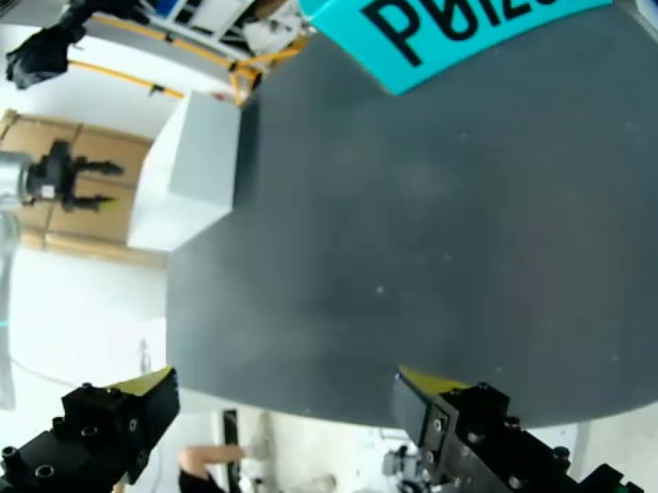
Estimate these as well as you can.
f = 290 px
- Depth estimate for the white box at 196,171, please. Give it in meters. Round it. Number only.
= 0.53
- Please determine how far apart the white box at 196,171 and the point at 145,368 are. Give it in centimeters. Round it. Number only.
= 126
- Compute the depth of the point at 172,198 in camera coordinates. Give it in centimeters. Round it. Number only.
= 49
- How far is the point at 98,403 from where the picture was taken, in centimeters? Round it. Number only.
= 5
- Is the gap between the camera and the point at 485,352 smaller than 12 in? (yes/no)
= yes
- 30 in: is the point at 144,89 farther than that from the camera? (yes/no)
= yes
